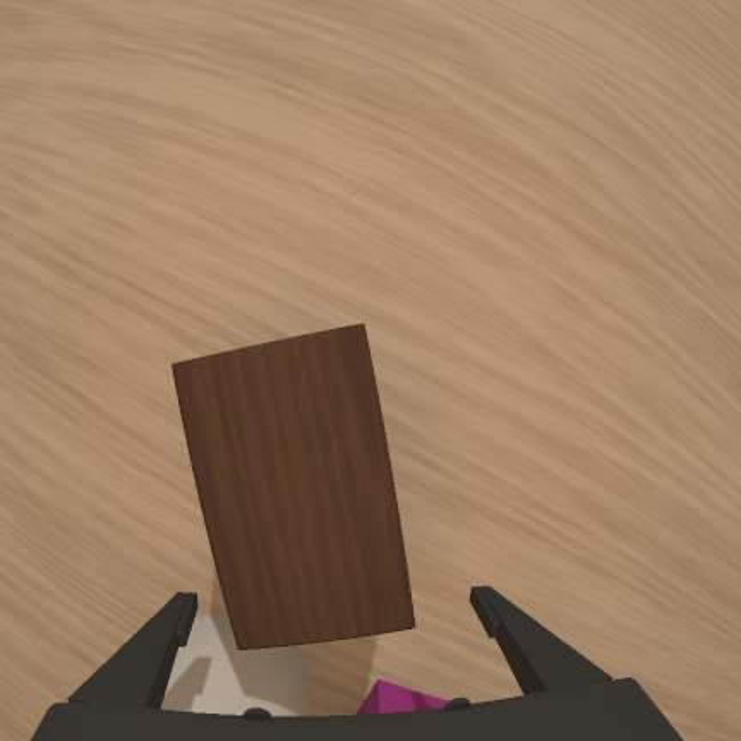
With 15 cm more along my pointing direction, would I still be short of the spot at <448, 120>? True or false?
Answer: False.
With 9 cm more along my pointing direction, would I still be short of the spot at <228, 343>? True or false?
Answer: False.
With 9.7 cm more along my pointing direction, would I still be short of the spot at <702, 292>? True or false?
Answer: False.
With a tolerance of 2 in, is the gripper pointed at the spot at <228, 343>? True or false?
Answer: False.
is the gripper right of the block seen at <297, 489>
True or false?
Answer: True.
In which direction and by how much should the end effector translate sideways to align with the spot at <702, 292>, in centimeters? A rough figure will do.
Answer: Roughly 16 cm right for the spot at <702, 292>.
